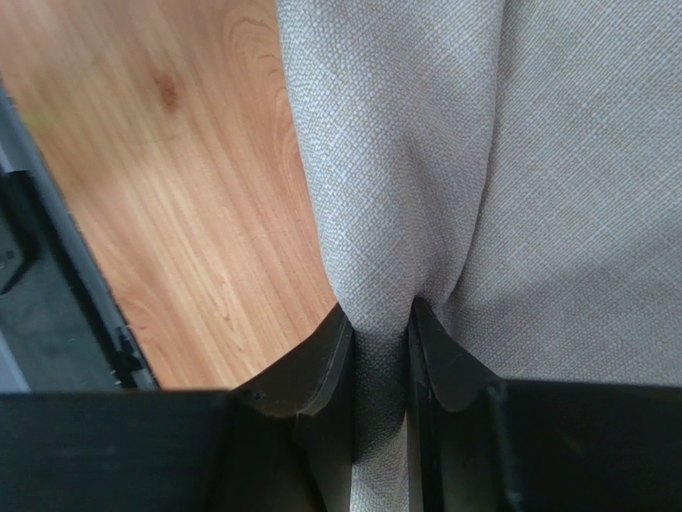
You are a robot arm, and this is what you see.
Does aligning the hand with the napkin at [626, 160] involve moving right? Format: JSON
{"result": true}

